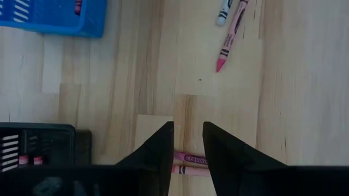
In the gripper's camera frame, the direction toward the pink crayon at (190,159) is down.
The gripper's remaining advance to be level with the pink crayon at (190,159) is 0.062 meters.
